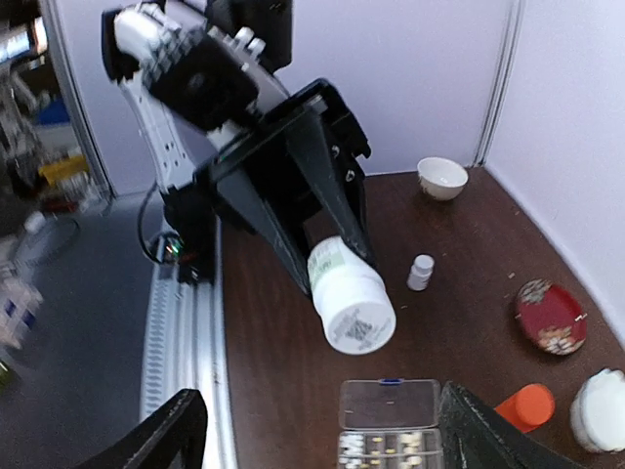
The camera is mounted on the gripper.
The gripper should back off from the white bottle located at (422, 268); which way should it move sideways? Left.
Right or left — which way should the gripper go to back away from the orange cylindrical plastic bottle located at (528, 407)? Left.
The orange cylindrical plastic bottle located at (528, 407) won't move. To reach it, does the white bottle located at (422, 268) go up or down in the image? Down.
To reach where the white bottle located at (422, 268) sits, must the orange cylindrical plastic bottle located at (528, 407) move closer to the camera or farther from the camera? Farther.
